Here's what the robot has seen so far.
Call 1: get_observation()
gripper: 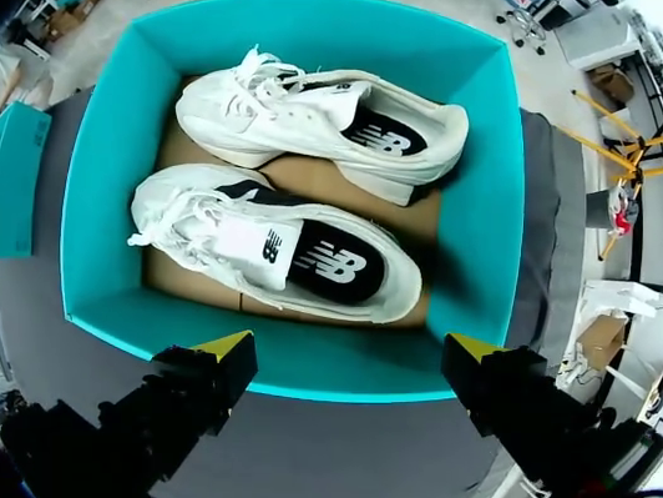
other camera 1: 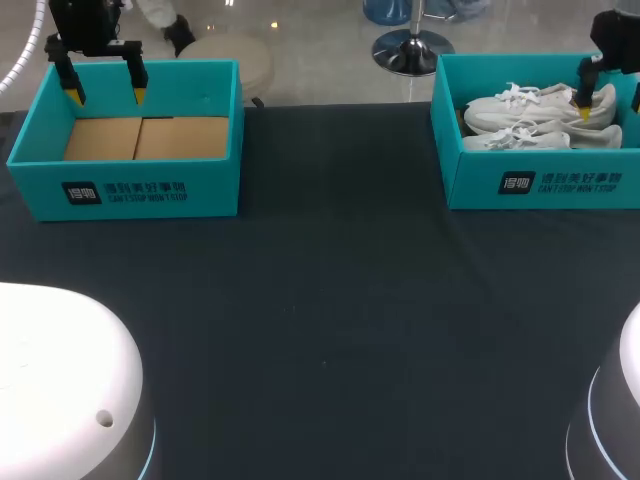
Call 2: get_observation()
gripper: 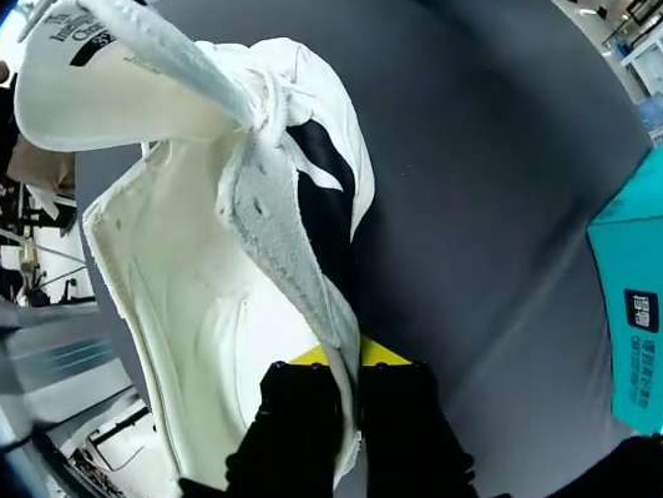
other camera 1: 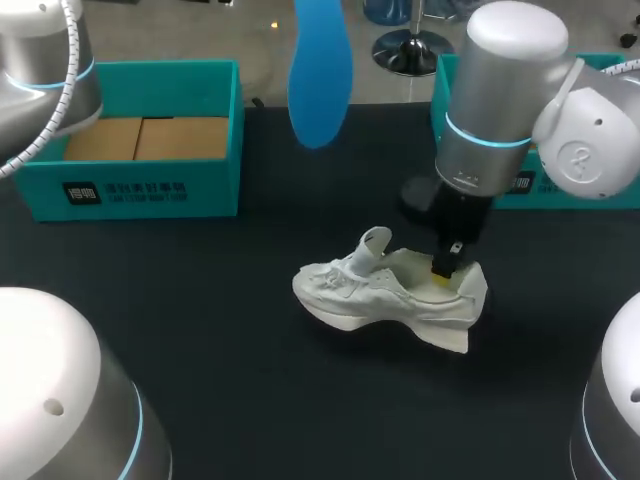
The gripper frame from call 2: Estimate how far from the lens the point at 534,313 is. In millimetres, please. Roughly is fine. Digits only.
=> 205
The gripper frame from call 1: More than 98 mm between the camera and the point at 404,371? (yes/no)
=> yes
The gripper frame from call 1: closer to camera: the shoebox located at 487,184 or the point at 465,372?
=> point at 465,372
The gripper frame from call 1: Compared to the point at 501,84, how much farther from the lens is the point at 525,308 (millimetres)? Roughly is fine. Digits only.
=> 141
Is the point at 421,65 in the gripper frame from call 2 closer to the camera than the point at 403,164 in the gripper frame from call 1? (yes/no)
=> no
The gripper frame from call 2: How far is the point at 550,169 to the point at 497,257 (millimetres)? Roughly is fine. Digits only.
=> 123
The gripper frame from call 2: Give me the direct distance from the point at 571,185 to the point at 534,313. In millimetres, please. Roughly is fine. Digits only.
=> 152
